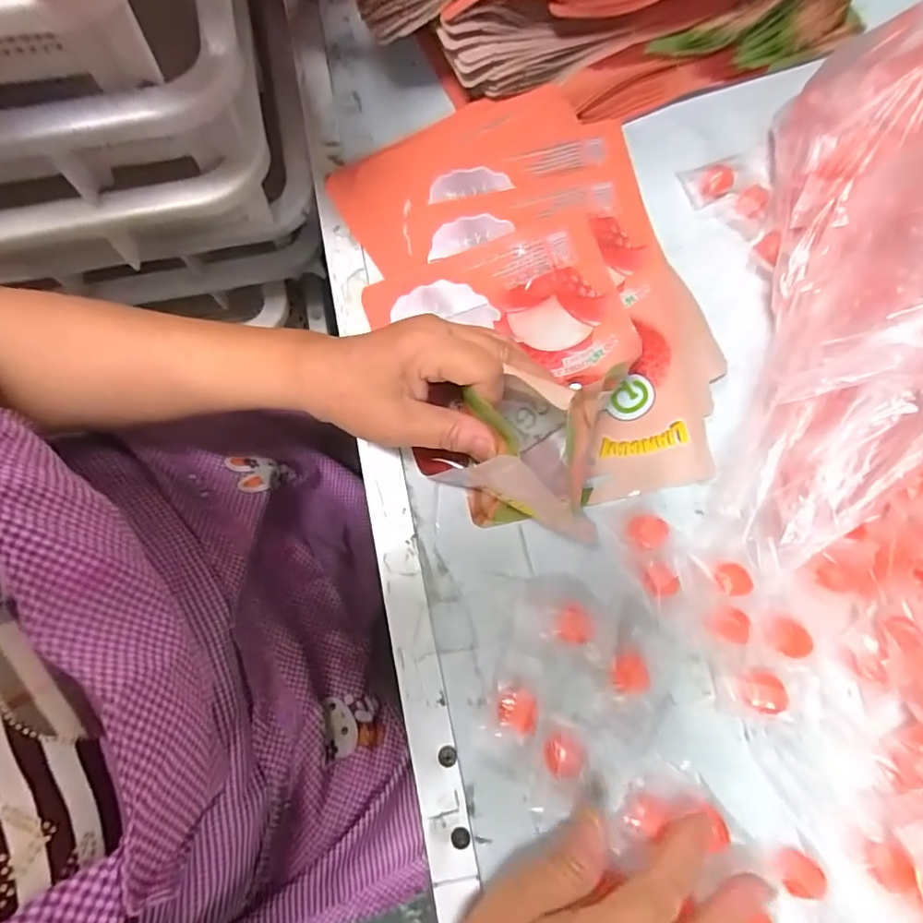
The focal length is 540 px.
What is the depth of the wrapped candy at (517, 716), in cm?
29.2
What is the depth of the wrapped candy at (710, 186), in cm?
38.0
